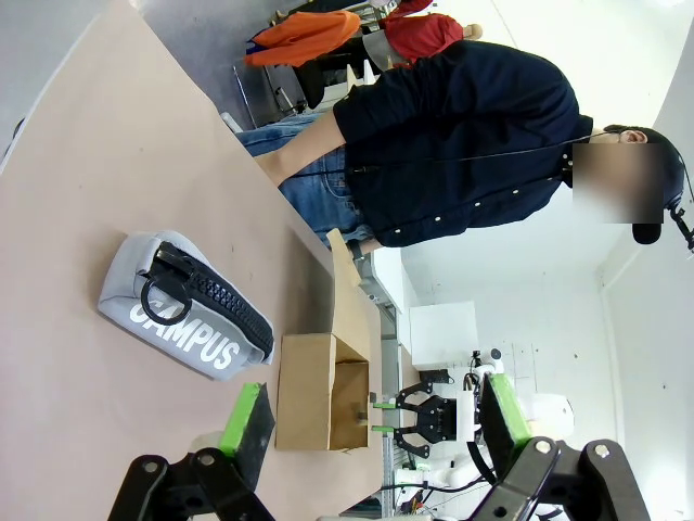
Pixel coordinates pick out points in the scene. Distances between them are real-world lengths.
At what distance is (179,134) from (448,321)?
88.09 inches

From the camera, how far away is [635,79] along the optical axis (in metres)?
1.78

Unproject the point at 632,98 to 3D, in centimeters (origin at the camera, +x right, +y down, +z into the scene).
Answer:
(186.0, -109.8, 191.2)

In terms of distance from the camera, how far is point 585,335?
3.07 m

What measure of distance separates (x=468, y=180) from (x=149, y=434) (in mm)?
711

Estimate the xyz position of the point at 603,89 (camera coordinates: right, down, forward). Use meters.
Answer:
(1.613, -1.116, 1.929)

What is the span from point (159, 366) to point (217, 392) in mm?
102

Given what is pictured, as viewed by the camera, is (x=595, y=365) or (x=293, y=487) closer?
(x=293, y=487)

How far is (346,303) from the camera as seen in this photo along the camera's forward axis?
699mm

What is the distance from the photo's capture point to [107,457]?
26.7 cm

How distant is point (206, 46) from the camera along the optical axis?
161.0 centimetres

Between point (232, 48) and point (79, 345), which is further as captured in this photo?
point (232, 48)

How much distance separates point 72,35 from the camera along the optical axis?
2.882 ft

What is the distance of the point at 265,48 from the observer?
73.84 inches

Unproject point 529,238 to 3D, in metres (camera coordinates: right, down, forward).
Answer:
(1.415, -0.219, 2.831)

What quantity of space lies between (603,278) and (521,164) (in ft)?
9.96

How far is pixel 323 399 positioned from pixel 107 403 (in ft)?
1.11

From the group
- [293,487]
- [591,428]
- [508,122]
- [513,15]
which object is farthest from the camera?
[591,428]

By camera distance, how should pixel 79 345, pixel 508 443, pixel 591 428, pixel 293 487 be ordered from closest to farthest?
pixel 508 443 < pixel 79 345 < pixel 293 487 < pixel 591 428

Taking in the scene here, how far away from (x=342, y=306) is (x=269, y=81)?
202.1 centimetres

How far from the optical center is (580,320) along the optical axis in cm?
313.1

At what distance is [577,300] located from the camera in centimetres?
320.3
